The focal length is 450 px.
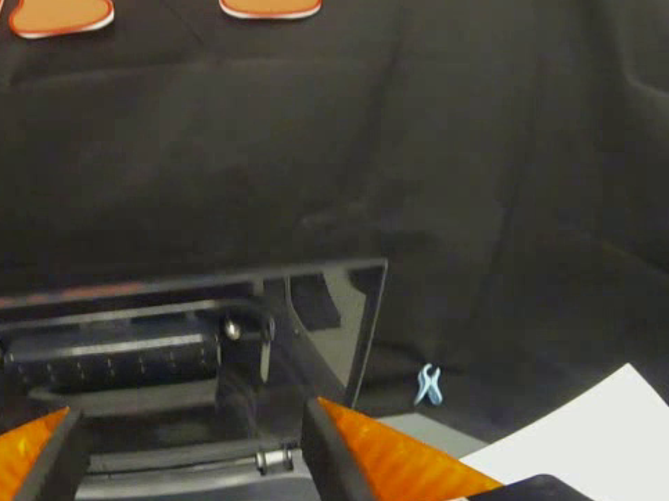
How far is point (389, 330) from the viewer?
1.167 m

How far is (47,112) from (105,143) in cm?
11.7

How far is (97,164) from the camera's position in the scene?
67.2 cm

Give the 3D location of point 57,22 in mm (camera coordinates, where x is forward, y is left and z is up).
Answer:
(510, 390, 407)

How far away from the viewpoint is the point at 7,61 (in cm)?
50.9

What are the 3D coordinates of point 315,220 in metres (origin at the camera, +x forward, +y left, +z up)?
(0.900, 0.037, 0.067)

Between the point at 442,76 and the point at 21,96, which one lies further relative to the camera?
the point at 442,76

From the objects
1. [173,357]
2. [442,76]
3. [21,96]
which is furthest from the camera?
[442,76]

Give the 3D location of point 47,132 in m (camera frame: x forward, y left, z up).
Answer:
(0.606, 0.454, 0.227)

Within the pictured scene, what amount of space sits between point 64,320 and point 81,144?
0.534 metres

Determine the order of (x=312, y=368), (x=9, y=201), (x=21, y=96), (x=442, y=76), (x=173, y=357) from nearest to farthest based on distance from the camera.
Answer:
(x=173, y=357)
(x=312, y=368)
(x=21, y=96)
(x=9, y=201)
(x=442, y=76)

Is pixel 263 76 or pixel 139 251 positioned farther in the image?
pixel 139 251

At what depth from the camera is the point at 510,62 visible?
80.7cm

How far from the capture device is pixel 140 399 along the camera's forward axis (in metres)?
0.285

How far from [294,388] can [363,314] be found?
0.089m

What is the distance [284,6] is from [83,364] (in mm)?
667

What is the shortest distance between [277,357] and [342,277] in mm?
83

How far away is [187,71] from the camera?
64.1 centimetres

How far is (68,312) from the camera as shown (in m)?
0.241

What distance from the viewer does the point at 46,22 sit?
1.648ft

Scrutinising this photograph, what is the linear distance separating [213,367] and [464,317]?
982 mm

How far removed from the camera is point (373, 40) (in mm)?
721

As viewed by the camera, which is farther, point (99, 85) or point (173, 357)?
point (99, 85)
